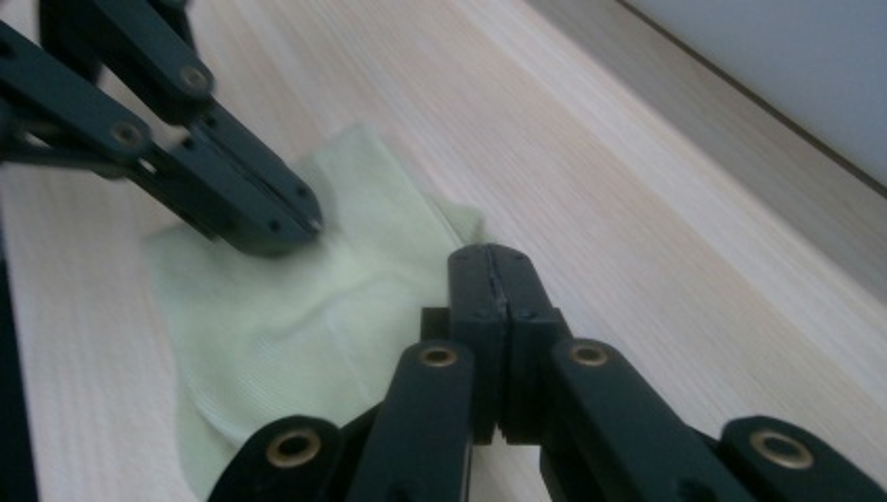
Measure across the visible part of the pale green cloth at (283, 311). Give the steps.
True size ~ 9.9 cm
Endpoints: (178, 369), (470, 209)
Size in the image = sqrt((470 - 178)**2 + (369 - 209)**2) = 333 px
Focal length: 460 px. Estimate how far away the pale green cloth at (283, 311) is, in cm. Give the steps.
Depth = focal length * true size / size in the image = 460 * 9.9 / 333 = 13.7 cm
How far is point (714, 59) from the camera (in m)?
0.165
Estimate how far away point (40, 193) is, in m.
0.162
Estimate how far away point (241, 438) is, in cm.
11.8
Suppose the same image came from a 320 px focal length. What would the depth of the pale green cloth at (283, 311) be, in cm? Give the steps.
Depth = focal length * true size / size in the image = 320 * 9.9 / 333 = 9.5 cm
